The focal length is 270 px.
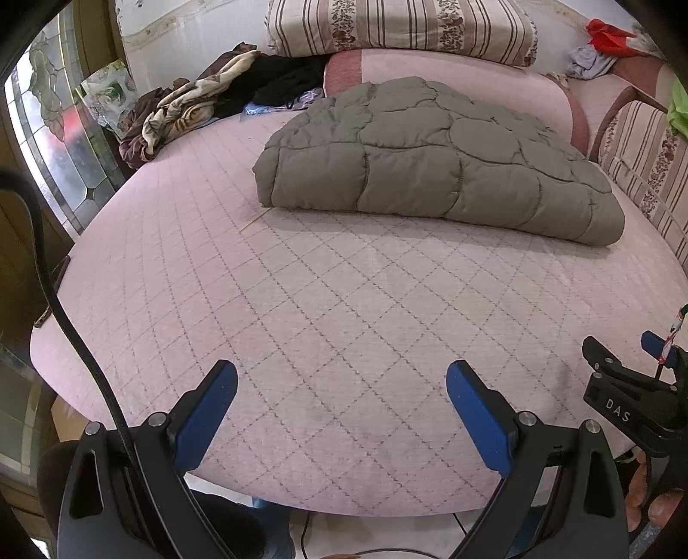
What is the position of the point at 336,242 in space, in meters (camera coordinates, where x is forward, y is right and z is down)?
(0.272, -0.007, -0.047)

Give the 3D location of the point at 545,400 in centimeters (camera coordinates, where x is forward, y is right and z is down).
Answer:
(15.0, 16.1, 8.9)

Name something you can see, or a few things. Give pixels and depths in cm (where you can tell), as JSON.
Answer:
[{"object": "glass door", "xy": [56, 141]}, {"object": "grey-green quilted padded garment", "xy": [434, 163], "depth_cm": 22.8}, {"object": "pink quilted bed", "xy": [301, 309], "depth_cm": 22.2}]

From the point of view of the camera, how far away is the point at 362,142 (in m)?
0.24

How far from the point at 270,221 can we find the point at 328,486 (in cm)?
27.8

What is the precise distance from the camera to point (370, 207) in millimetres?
270

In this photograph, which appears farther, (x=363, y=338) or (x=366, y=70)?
(x=366, y=70)

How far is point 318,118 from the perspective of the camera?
0.992 feet

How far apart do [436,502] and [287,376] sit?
0.14 m

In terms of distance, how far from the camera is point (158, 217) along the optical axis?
1.126 feet

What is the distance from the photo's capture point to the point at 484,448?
2.67 inches

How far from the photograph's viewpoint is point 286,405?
0.17 meters

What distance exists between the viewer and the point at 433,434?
15.3 centimetres

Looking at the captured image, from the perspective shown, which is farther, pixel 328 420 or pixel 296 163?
pixel 296 163

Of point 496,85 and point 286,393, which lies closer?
point 286,393

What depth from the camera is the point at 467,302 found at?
0.22m

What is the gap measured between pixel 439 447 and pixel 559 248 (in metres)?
0.29

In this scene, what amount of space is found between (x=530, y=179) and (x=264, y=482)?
0.37 m
